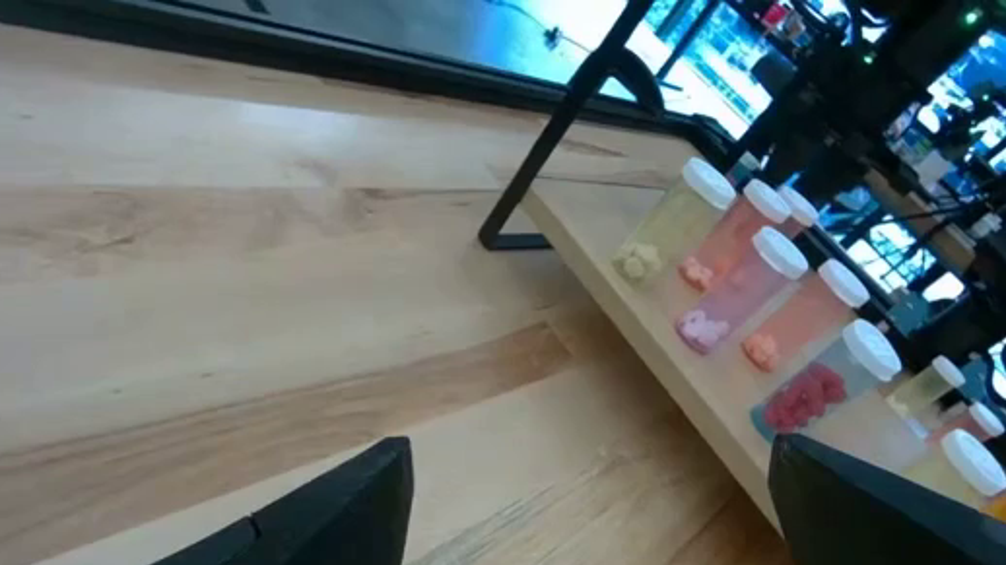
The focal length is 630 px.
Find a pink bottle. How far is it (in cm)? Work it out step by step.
Pixel: (771, 268)
Edges: (688, 345), (790, 243)
Apparent size = √((790 − 688)² + (345 − 243)²) = 144 px
Physical size ≈ 6.3 cm
Distance from the camera = focal length × physical size ÷ apparent size = 630 × 6.3 ÷ 144 = 27.6 cm
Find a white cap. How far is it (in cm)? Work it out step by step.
Pixel: (867, 342)
Edges: (849, 326), (897, 374)
Apparent size = √((897 − 849)² + (374 − 326)²) = 68 px
Physical size ≈ 2.6 cm
Distance from the camera = focal length × physical size ÷ apparent size = 630 × 2.6 ÷ 68 = 24.1 cm
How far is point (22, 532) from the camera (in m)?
0.15
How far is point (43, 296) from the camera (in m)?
0.19
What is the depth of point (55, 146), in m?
0.23
